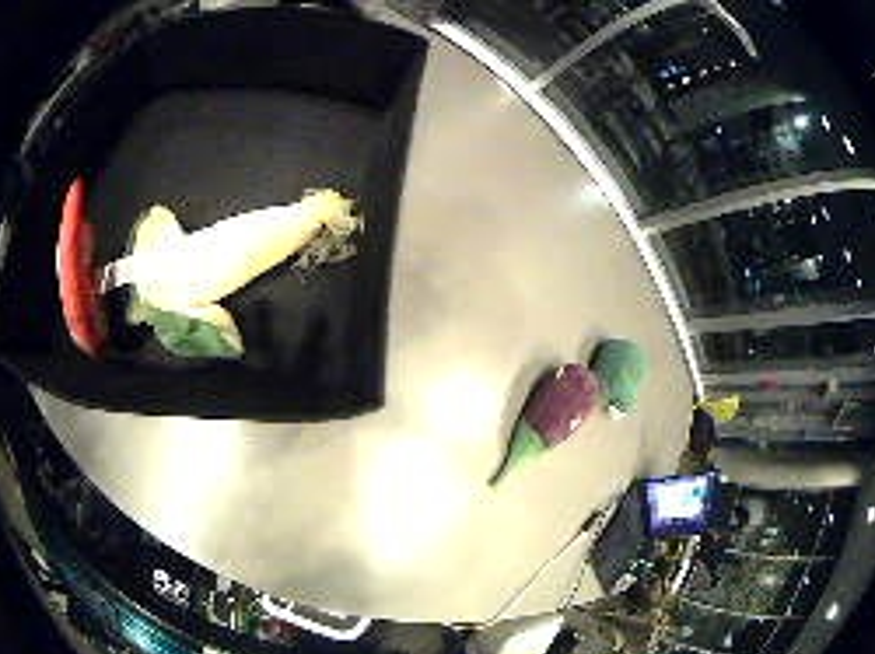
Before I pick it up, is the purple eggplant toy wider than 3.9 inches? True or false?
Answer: false
